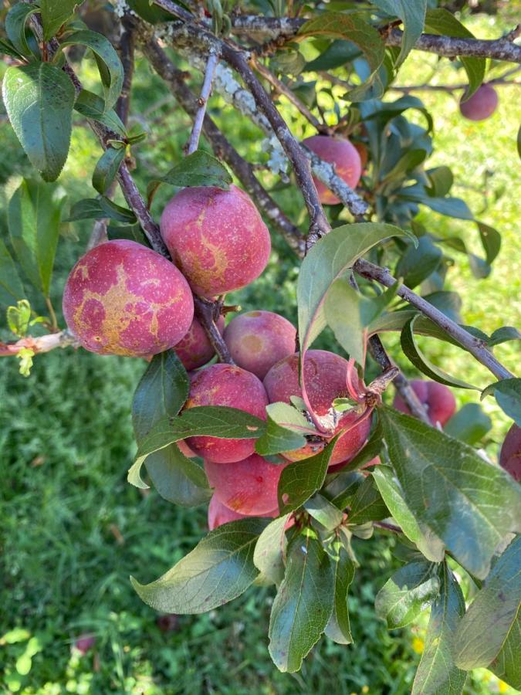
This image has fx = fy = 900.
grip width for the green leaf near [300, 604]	0.8 inches
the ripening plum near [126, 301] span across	1.9 inches
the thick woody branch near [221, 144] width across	0.3 inches
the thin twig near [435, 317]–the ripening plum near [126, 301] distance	4.3 inches
